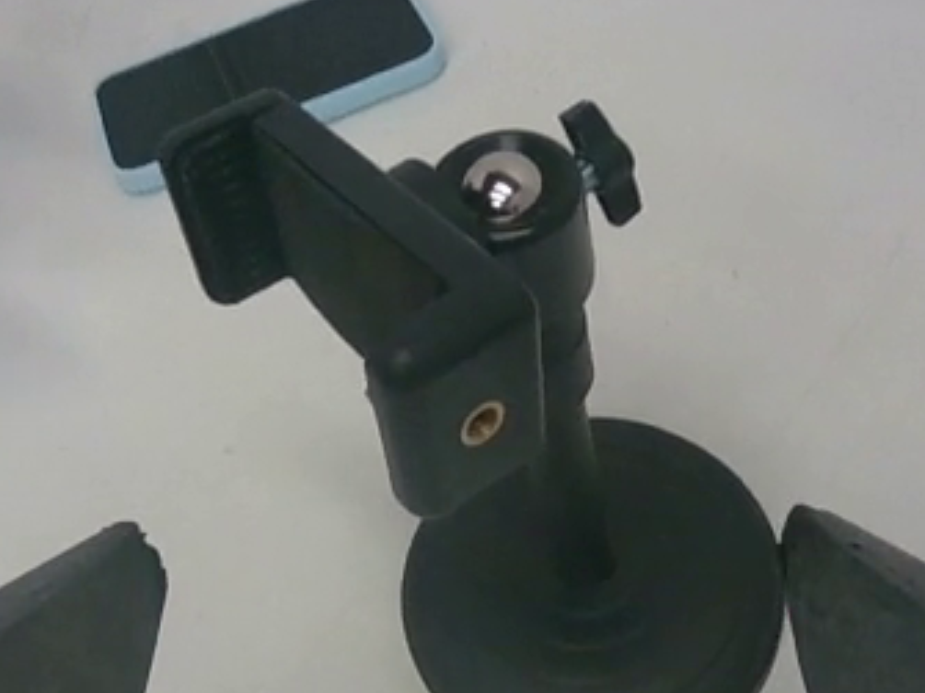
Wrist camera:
The clamp cradle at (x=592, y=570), left of the hand or right of it? Answer: right
The phone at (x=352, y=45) — left of the gripper or not? Answer: Yes.
Determine if the end effector, advanced 0.2 m along its pointing direction, would still be short of the clamp cradle. Answer: No.
